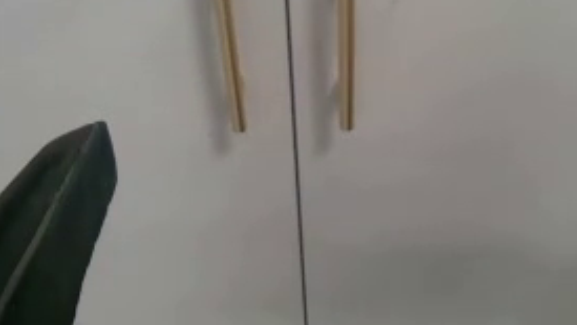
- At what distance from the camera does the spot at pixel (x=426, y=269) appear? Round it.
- 70 centimetres
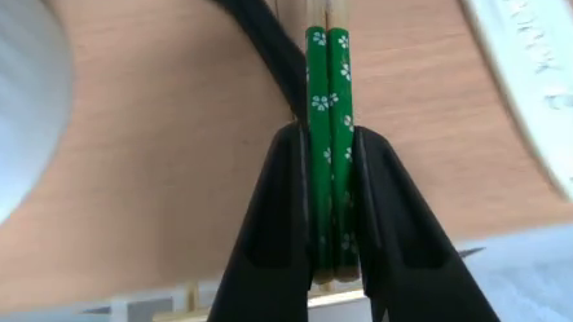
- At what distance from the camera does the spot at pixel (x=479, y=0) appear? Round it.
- 21 centimetres
